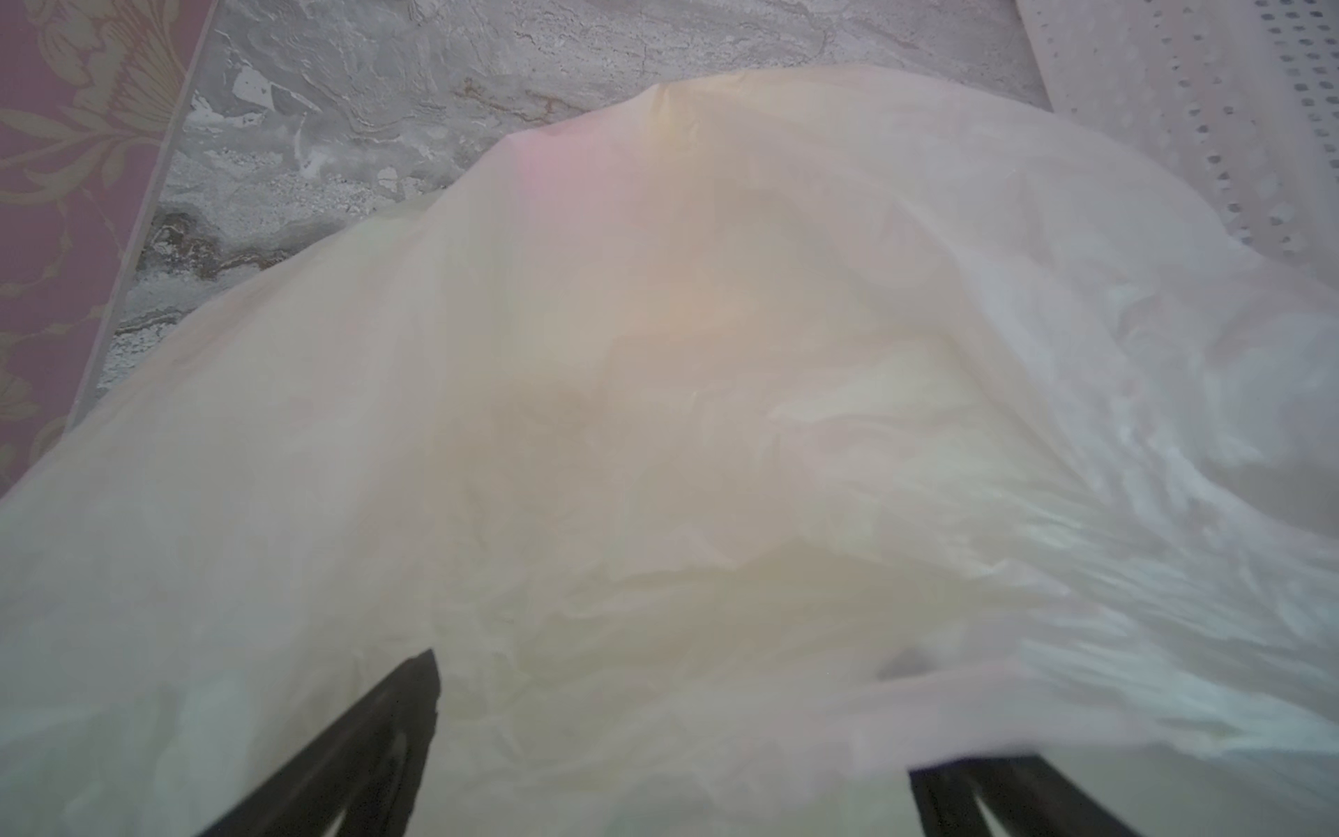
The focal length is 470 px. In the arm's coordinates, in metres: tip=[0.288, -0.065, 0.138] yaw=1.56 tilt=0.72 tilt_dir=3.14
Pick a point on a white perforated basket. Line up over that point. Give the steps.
White perforated basket: pixel (1206, 82)
Spot straight below the gripper: (661, 603)
Error right in the image ≈ 0.315 m
Error up in the image ≈ 0.262 m
Image right, in the arm's axes = (cos(yaw), sin(yaw)) = (cos(1.56), sin(1.56)) = (0.011, 1.000)
Image up, in the arm's axes = (-sin(yaw), cos(yaw)) = (-1.000, 0.011)
Move = error right * image right + error up * image up = 0.315 * (0.011, 1.000) + 0.262 * (-1.000, 0.011) = (-0.259, 0.318) m
Goal = tip + move = (0.288, -0.065) + (-0.259, 0.318) = (0.029, 0.253) m
Distance to move = sqrt((-0.259)^2 + 0.318^2) = 0.410 m
Lined up before the move (within 0.02 m)? 0.410 >= 0.02, so no
